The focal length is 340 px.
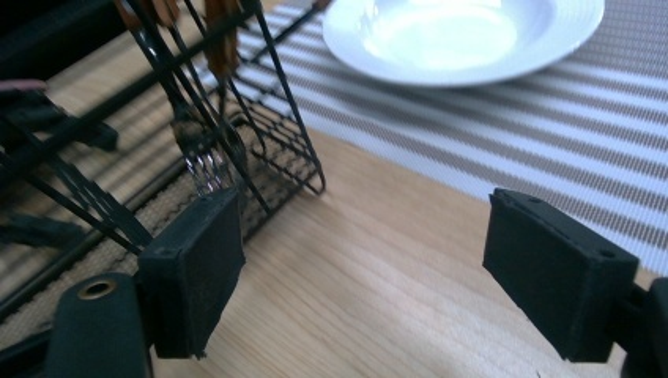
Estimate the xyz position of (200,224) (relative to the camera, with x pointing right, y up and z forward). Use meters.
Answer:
(-0.028, -0.008, 0.073)

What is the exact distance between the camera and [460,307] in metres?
0.171

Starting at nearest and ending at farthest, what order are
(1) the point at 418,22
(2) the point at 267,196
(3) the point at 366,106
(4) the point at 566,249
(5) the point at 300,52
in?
(4) the point at 566,249, (2) the point at 267,196, (3) the point at 366,106, (1) the point at 418,22, (5) the point at 300,52

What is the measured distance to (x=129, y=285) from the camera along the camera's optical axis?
2.38 inches

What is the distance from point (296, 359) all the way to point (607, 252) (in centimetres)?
14.8

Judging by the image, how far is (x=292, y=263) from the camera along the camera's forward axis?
0.668 ft

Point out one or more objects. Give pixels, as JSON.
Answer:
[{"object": "fork", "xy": [205, 163]}]

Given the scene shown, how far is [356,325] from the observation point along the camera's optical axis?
6.91 inches

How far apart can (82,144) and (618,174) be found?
42.3cm

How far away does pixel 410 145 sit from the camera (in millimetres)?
240

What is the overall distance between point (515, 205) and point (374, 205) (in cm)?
13.4

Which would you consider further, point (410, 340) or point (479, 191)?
point (479, 191)

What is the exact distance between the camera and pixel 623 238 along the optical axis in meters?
0.175

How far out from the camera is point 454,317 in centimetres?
16.9

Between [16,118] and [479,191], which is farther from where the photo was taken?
[16,118]

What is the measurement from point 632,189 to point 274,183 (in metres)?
0.215

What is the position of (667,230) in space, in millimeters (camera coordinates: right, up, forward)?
(170, -21, 173)

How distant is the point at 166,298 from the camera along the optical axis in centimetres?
6.5
